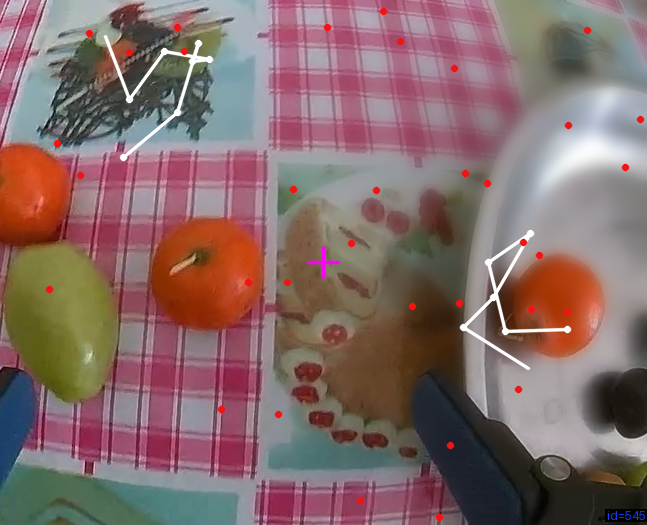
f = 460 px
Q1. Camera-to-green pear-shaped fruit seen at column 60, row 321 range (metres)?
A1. About 0.12 metres

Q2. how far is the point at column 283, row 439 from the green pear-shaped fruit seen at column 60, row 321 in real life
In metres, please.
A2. About 0.08 metres

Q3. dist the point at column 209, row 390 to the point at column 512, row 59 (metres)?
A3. About 0.21 metres

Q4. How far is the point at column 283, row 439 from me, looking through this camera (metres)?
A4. About 0.15 metres

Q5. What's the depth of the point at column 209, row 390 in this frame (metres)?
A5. About 0.15 metres

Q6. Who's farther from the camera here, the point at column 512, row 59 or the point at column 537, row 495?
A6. The point at column 512, row 59

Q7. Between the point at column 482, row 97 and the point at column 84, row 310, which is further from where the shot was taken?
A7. The point at column 482, row 97

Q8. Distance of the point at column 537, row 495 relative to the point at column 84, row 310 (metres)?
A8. About 0.13 metres

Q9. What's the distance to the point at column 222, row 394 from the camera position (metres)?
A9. About 0.15 metres

